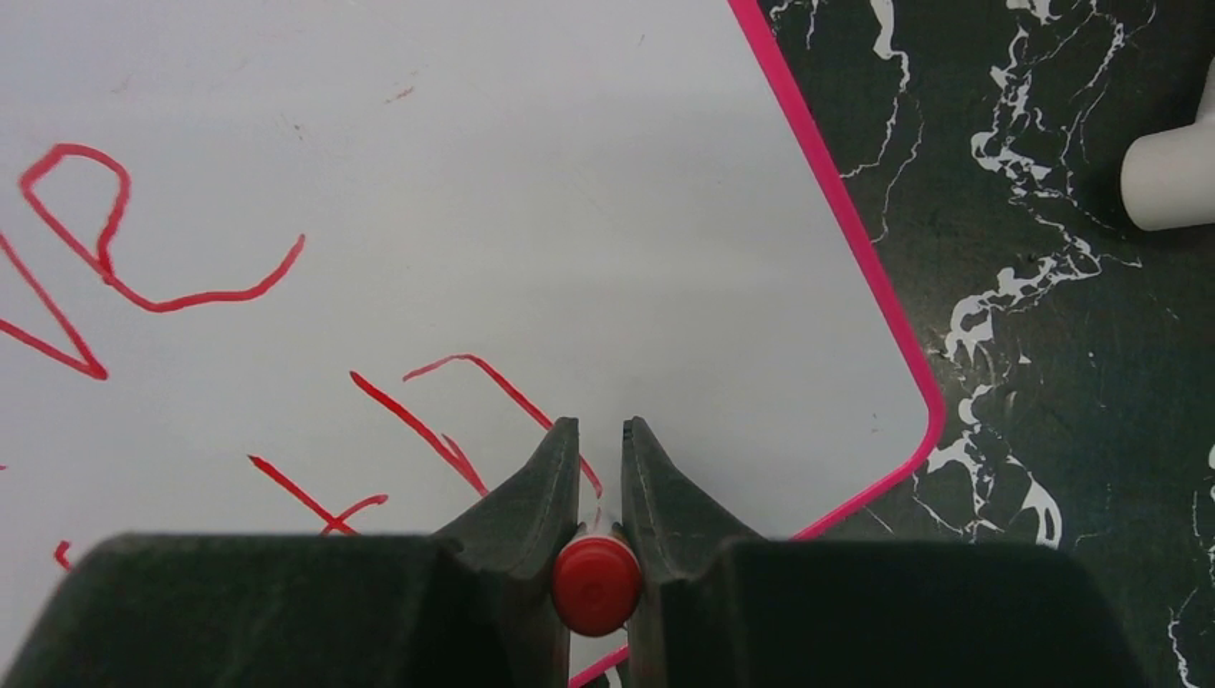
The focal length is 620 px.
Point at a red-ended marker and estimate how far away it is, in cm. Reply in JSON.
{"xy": [596, 572], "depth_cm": 8.6}
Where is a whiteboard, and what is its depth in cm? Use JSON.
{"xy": [335, 192], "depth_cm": 14.4}
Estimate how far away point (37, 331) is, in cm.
14.6
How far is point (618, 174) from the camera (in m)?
0.15
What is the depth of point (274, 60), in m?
0.13
